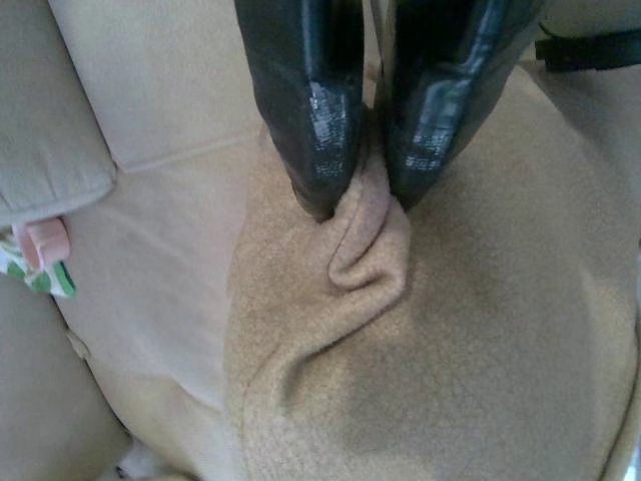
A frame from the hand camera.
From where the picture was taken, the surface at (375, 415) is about 3 inches away.
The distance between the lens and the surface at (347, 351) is 3 inches.
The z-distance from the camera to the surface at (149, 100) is 12 inches.
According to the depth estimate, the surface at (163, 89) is 11 inches from the camera.
